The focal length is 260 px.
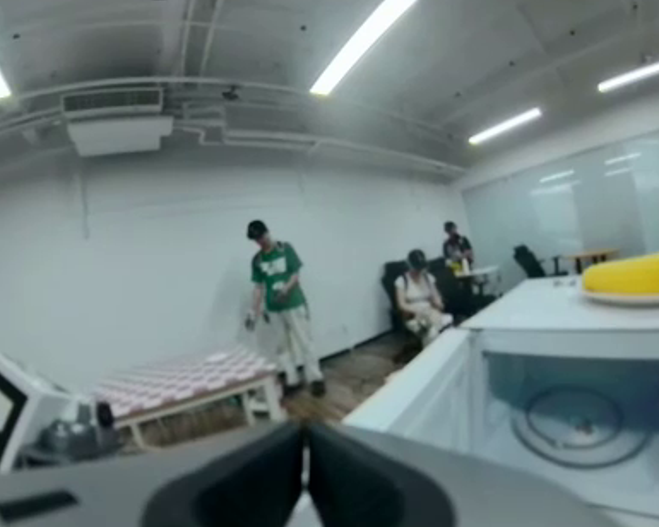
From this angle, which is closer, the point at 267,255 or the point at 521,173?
the point at 267,255

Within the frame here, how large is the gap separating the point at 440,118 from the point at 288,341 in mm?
4782

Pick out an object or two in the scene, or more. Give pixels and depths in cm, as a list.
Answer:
- green shirt (278,278): 248.8 cm

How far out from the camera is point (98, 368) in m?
1.87

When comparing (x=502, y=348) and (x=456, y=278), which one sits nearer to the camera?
(x=502, y=348)

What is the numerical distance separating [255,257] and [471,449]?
2446mm

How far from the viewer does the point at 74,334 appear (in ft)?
5.92

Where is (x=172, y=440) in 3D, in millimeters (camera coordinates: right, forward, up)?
(-1336, 1654, -1501)

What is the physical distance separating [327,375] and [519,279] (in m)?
4.18

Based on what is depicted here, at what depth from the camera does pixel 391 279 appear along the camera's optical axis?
3.37 m

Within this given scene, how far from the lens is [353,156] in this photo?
3.93 meters

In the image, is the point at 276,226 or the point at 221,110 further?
the point at 276,226

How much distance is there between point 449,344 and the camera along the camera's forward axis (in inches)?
11.49

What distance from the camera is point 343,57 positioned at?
1843 mm

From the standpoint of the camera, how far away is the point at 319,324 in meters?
3.28

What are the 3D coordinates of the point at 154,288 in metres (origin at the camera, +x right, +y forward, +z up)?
(-1.818, 2.335, -0.226)

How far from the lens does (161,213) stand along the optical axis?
249.1cm

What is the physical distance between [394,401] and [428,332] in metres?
2.23
